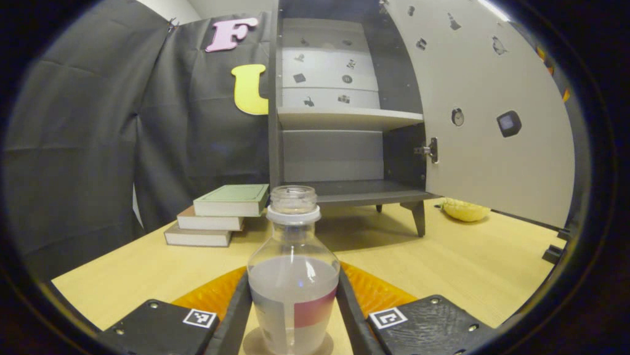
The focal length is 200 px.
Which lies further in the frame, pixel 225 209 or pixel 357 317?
pixel 225 209

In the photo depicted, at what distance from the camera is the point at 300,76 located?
0.65m

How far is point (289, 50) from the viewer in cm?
63.2

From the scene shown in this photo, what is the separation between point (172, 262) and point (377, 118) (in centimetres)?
61.0

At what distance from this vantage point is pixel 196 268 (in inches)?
12.47

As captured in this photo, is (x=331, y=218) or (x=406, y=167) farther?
(x=331, y=218)

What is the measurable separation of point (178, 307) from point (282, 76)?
0.77m

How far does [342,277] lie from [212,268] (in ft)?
1.13

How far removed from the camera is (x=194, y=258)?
0.35 metres

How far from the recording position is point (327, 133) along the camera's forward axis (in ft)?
2.18

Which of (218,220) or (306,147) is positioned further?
(306,147)

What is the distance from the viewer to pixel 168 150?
0.74 metres

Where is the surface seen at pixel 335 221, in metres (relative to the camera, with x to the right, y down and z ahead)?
(0.072, 0.166, 0.640)

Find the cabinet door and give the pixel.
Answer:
(492, 103)

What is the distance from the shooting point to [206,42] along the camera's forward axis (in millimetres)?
755

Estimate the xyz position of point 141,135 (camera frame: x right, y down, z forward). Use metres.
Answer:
(-0.843, -0.233, 0.664)

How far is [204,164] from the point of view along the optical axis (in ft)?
2.57

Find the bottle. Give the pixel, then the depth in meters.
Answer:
[293, 294], 0.091 meters

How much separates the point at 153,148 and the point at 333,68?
917 millimetres
